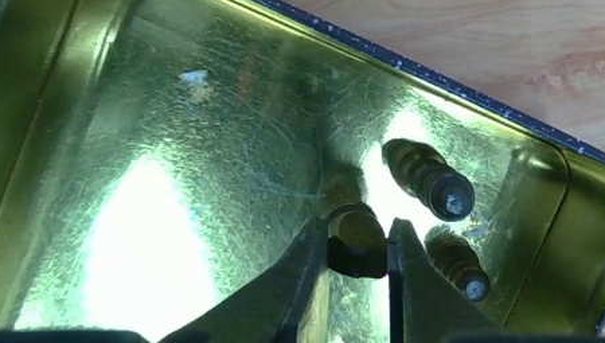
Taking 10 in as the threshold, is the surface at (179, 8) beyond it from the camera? no
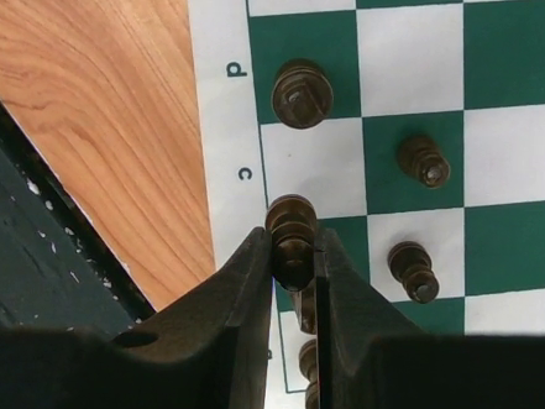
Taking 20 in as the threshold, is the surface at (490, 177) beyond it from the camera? no
